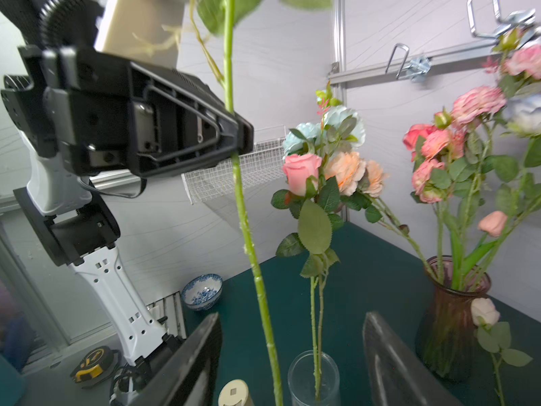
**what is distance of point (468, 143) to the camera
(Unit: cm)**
36.3 centimetres or so.

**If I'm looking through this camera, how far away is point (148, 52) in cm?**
Close to 15.4 centimetres.

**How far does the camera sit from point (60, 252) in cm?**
About 38.9 centimetres.

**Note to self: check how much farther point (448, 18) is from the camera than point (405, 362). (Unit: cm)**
Around 42.1 centimetres, I think.

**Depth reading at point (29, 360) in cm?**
It's 66.9 centimetres away.

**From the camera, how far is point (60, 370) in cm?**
Maybe 62.3 centimetres.

